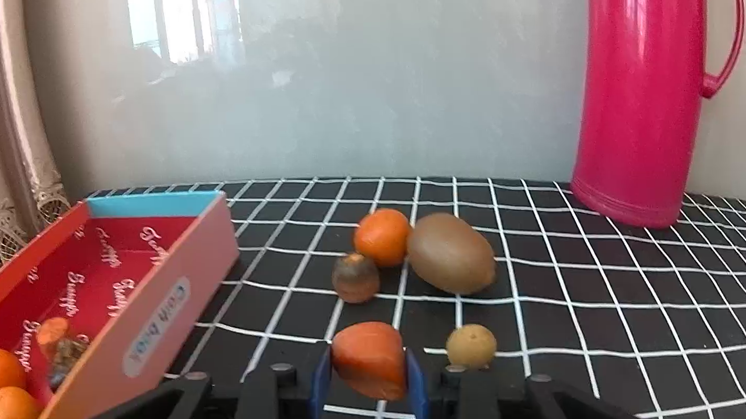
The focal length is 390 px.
Estimate the small brown fruit at x=355, y=277's real width, not how big it looks in the image.
3.1 centimetres
Which of the small brown fruit at x=355, y=277 and the box at x=130, y=270 is at the front, depth-wise?
the small brown fruit
The small round fruit at x=472, y=346 — depth?
18.9 centimetres
How far is the small round fruit at x=472, y=346 away from the box at x=130, y=270?
28.6 centimetres
